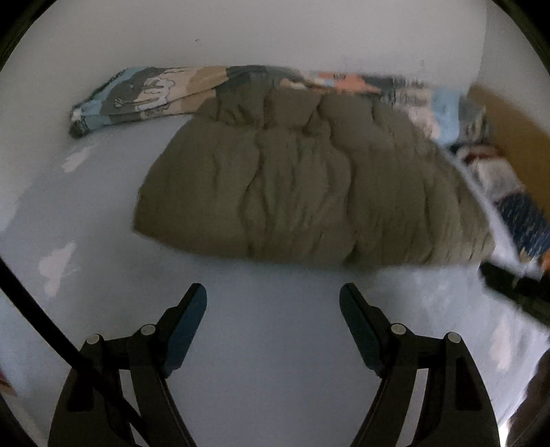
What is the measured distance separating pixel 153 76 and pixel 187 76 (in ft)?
0.517

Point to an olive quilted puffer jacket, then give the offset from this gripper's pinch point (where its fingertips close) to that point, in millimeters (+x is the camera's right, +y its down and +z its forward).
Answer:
(309, 186), offset (39, -80, 84)

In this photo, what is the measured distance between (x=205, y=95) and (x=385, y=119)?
0.505 metres

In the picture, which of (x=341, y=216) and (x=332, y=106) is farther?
(x=332, y=106)

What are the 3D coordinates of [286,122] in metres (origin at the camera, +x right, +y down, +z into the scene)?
(0.019, -0.153, 0.277)

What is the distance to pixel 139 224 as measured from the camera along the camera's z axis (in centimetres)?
19.7

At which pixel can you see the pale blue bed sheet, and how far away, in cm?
(261, 344), 18.5 cm

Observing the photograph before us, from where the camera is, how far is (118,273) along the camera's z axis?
0.215 meters

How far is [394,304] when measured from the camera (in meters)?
0.216

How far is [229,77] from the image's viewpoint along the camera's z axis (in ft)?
1.665

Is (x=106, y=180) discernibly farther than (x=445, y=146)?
No

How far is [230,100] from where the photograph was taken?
11.68 inches

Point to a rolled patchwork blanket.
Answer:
(165, 93)

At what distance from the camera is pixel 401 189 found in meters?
0.210

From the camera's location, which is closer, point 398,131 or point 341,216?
point 341,216

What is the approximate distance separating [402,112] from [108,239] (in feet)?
1.768

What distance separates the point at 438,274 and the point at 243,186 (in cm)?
30.4

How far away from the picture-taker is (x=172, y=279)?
0.726 ft

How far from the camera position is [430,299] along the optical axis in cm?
22.0

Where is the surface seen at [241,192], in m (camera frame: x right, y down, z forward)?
(-0.032, -0.037, 0.209)

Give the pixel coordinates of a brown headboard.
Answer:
[509,117]
